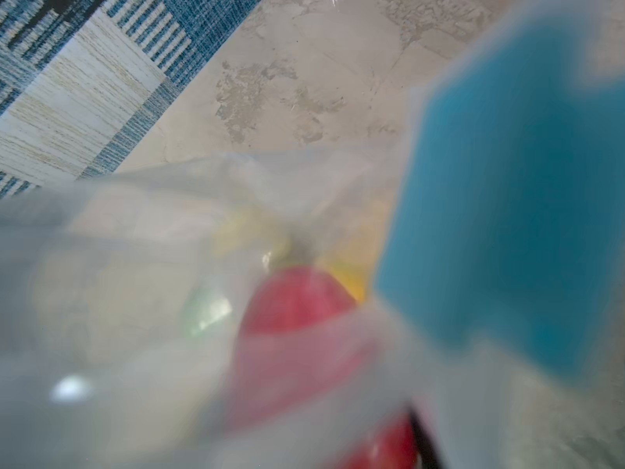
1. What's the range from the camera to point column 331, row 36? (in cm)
approximately 34.2 cm
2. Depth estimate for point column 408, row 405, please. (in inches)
approximately 2.9 in
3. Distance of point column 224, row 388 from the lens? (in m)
approximately 0.265 m
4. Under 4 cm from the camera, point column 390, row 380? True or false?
false
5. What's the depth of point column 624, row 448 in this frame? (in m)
approximately 0.171 m
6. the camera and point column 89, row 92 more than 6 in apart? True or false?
true
